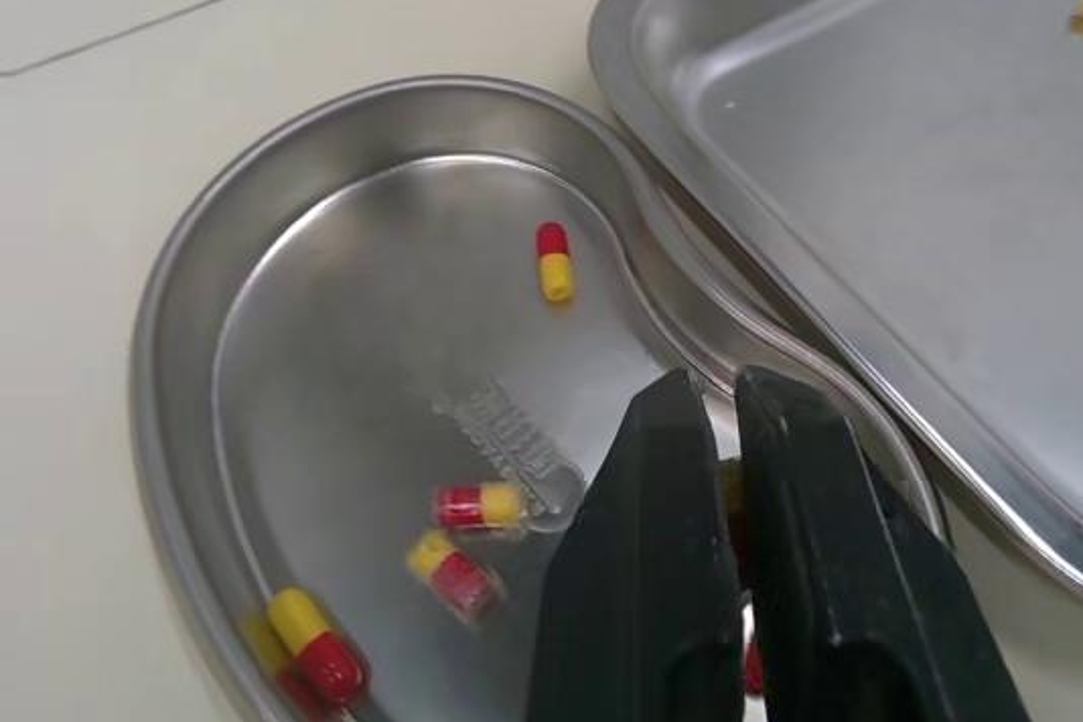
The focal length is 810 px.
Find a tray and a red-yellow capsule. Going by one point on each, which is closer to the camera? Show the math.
Tray: pixel (353, 349), depth ≈ 17.8 cm
Red-yellow capsule: pixel (331, 668), depth ≈ 13.5 cm
Depths: 13.5 < 17.8
Closer to the camera: red-yellow capsule
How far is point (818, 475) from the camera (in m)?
0.07
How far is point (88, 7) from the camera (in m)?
0.24
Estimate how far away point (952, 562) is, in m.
0.07
